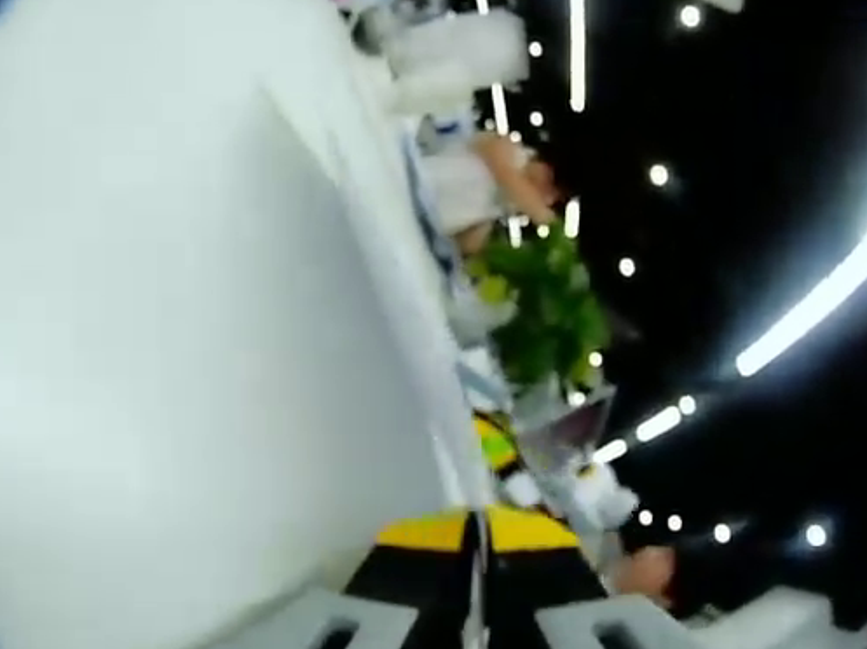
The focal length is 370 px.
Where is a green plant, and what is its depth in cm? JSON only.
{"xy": [559, 327], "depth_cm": 60.6}
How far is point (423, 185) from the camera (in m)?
0.597
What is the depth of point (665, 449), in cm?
449.8
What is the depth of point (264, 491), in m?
0.071
